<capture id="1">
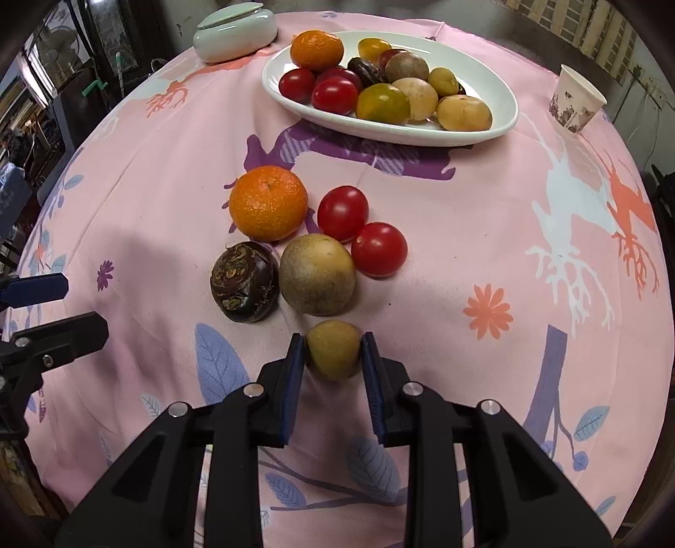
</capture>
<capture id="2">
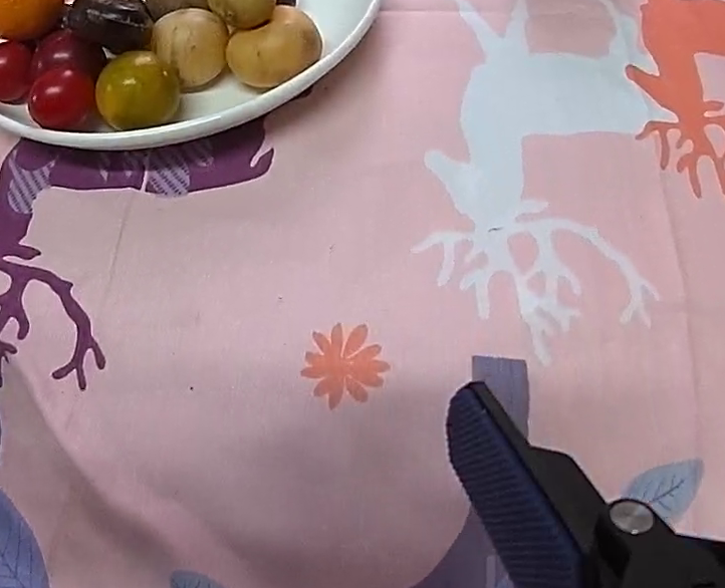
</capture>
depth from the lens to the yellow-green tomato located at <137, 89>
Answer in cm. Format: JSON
{"value_cm": 24.6}

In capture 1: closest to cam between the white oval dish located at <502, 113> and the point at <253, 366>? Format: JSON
{"value": "point at <253, 366>"}

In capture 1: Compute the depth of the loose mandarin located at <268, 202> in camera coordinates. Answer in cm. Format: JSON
{"value_cm": 12.9}

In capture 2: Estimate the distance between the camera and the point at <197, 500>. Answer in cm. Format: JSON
{"value_cm": 21.8}

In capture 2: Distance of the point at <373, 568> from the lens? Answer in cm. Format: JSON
{"value_cm": 21.2}

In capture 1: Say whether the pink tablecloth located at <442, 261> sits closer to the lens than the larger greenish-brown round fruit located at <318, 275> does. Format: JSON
{"value": false}

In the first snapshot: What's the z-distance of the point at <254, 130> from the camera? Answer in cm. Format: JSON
{"value_cm": 18.2}

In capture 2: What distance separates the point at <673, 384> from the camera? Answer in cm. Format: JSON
{"value_cm": 24.0}

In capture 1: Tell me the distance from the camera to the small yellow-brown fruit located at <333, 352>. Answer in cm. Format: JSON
{"value_cm": 11.3}

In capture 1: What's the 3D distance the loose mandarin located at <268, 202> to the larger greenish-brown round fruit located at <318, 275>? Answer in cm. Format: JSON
{"value_cm": 4.7}

